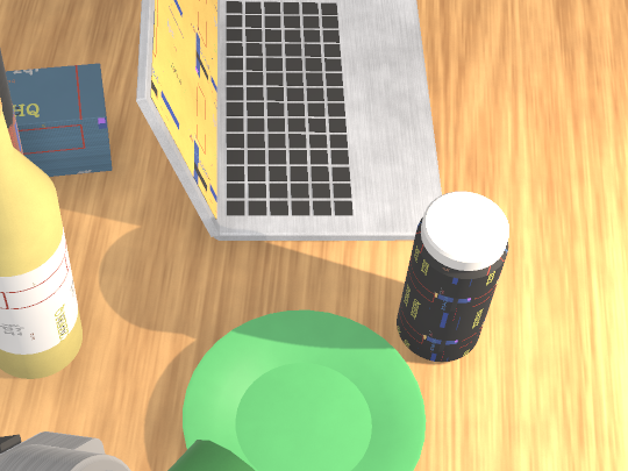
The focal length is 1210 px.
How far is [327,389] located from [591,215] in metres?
0.305

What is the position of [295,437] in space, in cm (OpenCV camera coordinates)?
(-1.4, 15.9, 95.3)

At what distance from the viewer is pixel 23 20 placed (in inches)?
47.09

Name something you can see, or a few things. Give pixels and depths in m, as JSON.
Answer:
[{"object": "bottle", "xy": [9, 241], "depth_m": 0.820}, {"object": "jar", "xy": [452, 276], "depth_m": 0.894}, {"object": "plate", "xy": [311, 411], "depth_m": 0.967}, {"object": "laptop", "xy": [285, 102], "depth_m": 1.140}]

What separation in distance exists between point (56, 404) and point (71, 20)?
42.1cm

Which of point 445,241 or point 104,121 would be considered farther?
point 104,121

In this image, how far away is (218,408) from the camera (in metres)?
0.957

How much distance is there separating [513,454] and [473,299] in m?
0.136

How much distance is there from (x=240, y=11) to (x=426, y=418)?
0.465 m

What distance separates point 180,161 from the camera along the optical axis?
96.7 centimetres

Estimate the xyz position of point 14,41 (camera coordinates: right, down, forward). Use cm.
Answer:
(-29.0, -18.8, 118.0)

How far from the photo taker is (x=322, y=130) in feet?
3.679

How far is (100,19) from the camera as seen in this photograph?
120.3cm

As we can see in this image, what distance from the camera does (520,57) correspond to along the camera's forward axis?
1.208 meters

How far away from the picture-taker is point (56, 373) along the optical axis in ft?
3.206

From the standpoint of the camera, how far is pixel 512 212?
3.599 feet
